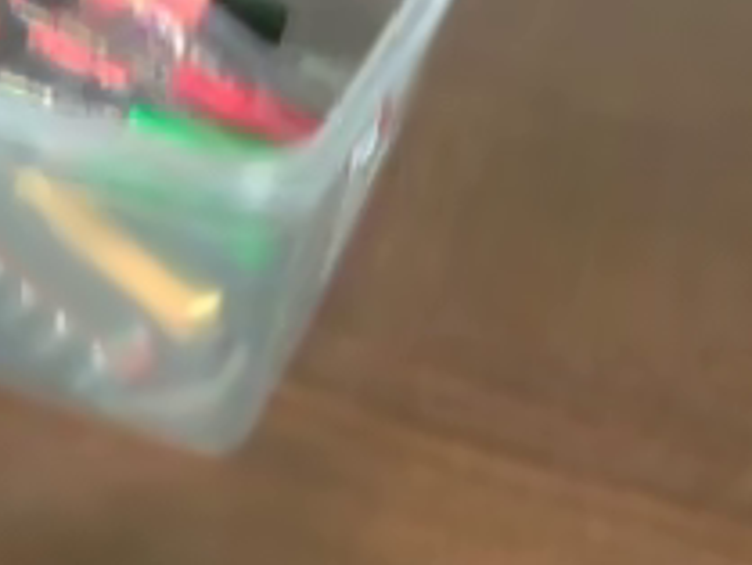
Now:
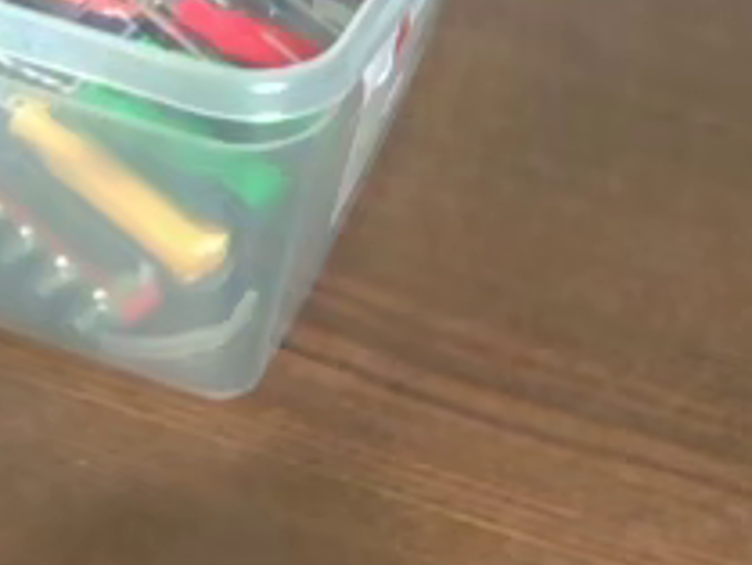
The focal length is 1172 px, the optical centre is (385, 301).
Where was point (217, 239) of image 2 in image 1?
[210, 300]
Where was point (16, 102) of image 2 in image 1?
[18, 168]
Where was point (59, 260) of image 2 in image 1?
[58, 319]
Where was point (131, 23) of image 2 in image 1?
[128, 93]
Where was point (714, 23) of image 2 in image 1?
[689, 82]
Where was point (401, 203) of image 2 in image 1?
[385, 259]
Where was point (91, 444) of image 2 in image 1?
[85, 495]
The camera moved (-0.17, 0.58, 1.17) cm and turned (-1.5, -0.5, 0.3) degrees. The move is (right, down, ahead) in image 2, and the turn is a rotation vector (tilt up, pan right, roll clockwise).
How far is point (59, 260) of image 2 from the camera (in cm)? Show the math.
Same point in image 1: (58, 319)
Lens distortion: small
Without the rotation = (58, 319) rotated by (1.5, 0.5, -0.3) degrees = (69, 290)
Parallax in y = 290 - 260 = 30 px
Pixels from centre = 290 - 301 = -11 px
Depth = (focal length * move down - pixels from centre * move ahead) / parallax = (1172 * 0.58 - (-11) * 1.17) / 30 = (679.76 - (-12.87)) / 30 = 692.63 / 30 = 23.1 cm
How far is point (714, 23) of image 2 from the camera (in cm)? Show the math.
Same point in image 1: (689, 82)
Lens distortion: small
Without the rotation = (689, 82) rotated by (1.5, 0.5, -0.3) degrees = (700, 48)
Parallax in y = 48 - 23 = 25 px
Pixels from centre = 48 - 301 = -253 px
Depth = (focal length * move down - pixels from centre * move ahead) / parallax = (1172 * 0.58 - (-253) * 1.17) / 25 = (679.76 - (-296.01)) / 25 = 975.77 / 25 = 39.0 cm
